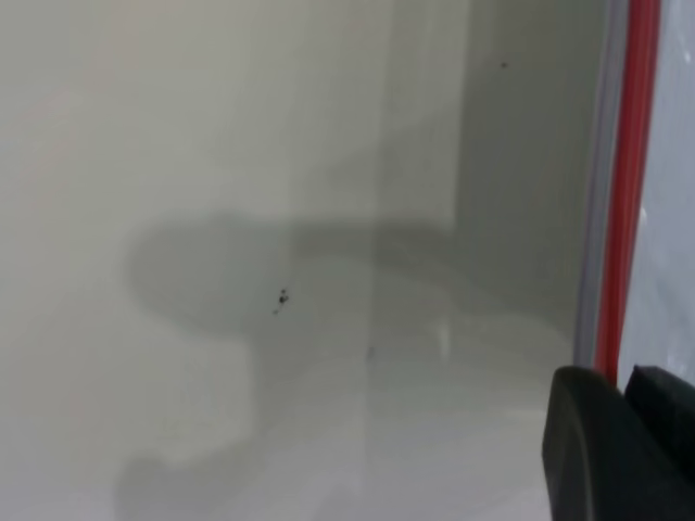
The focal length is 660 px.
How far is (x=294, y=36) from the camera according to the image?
0.624 feet

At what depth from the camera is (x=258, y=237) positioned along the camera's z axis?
0.188 m

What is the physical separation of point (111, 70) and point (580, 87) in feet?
0.445

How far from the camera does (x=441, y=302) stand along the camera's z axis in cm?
19.6

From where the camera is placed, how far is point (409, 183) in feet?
0.638

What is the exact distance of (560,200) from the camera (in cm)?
20.2

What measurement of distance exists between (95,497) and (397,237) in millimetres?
110

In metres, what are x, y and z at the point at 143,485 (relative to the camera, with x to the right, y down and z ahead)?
(-0.057, 0.059, 0.183)

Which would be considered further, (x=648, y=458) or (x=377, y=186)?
(x=377, y=186)

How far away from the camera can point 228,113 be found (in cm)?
18.7

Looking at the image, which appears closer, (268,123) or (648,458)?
(648,458)

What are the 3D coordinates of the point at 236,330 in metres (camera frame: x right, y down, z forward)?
(-0.033, 0.017, 0.187)

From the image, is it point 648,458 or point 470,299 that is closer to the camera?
point 648,458

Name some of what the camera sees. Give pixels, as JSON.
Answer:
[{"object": "red zipper", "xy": [622, 194]}]

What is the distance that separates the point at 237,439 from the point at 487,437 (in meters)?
0.073

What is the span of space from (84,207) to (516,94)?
5.04 inches

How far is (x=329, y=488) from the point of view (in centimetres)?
19.0

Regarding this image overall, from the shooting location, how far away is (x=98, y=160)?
182 millimetres
